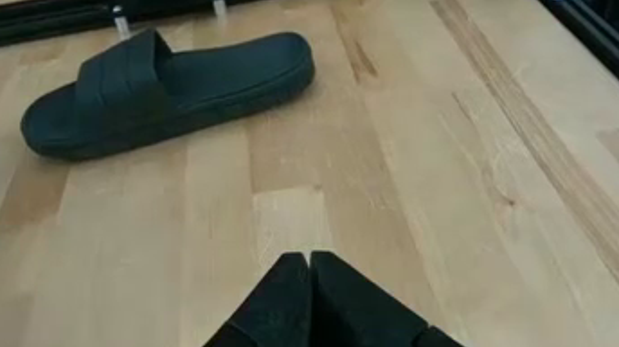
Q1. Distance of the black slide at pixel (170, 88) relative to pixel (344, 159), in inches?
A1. Around 5.7 inches, point to point.

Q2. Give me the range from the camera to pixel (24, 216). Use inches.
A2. About 15.8 inches from the camera.

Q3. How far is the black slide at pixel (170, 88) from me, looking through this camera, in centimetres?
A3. Around 44.5 centimetres.

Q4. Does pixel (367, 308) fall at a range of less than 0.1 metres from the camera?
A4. Yes.

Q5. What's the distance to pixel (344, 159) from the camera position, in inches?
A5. Depth: 16.5 inches.

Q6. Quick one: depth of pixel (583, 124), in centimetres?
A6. 42.1 centimetres, roughly.

